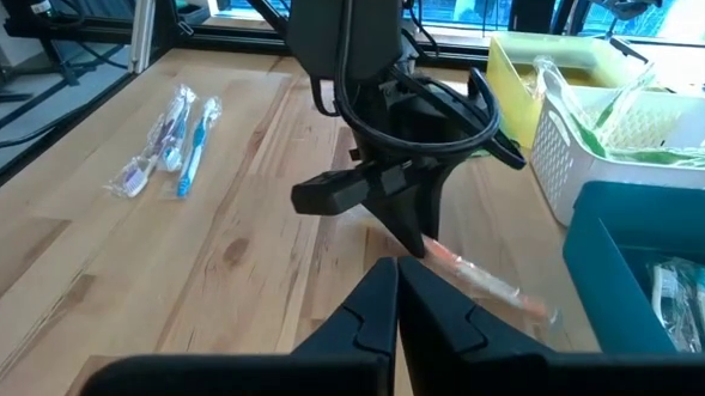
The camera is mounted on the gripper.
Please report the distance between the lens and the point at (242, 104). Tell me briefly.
533mm, roughly.
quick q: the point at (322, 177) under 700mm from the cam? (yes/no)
yes
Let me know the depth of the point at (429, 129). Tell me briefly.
Maybe 268mm.
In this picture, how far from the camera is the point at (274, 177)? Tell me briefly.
Maybe 414mm.
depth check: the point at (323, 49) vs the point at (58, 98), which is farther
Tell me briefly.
The point at (58, 98) sits farther back.
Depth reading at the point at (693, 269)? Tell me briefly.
Roughly 321mm.
